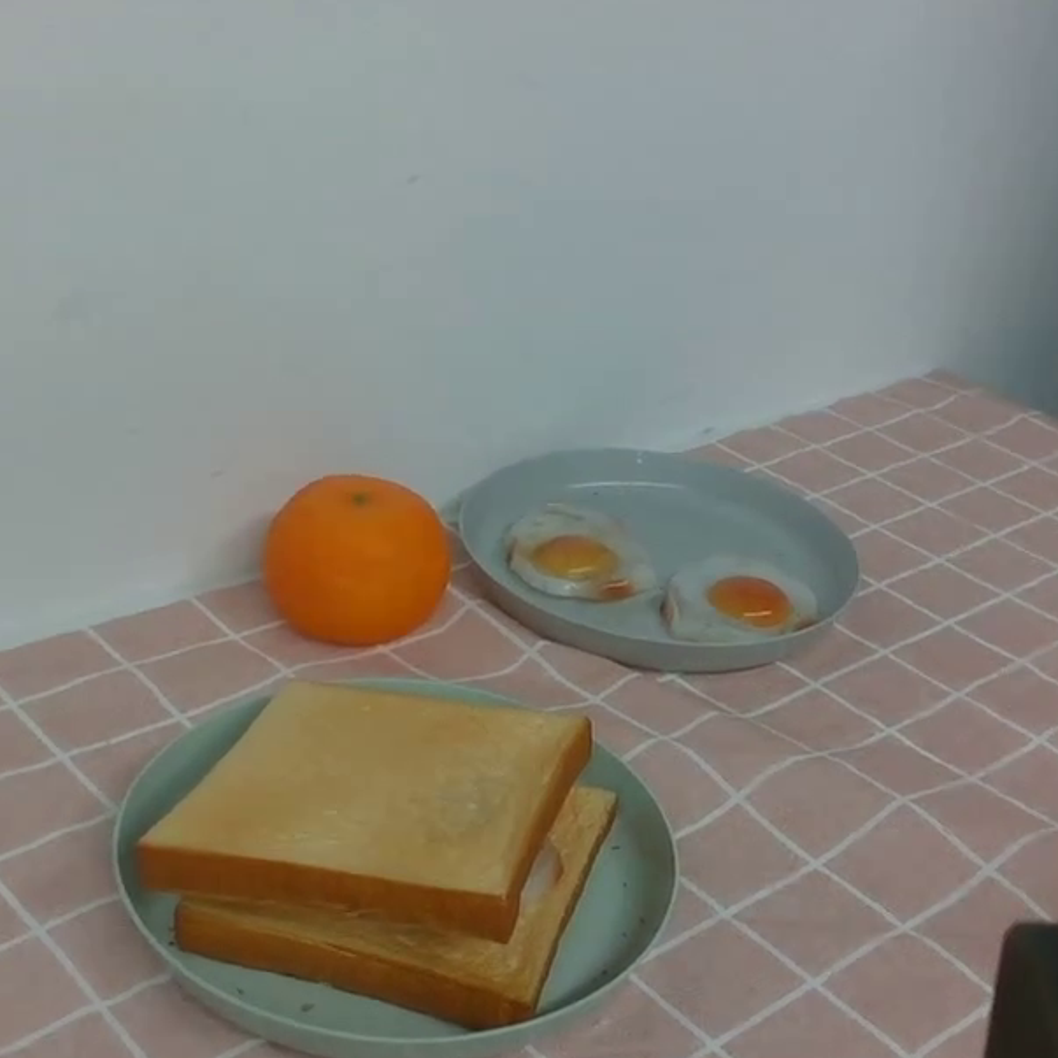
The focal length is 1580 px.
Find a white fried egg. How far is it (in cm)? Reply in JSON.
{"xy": [572, 553], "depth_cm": 75.1}
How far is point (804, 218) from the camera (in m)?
0.85
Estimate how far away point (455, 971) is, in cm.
49.0
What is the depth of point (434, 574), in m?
0.69
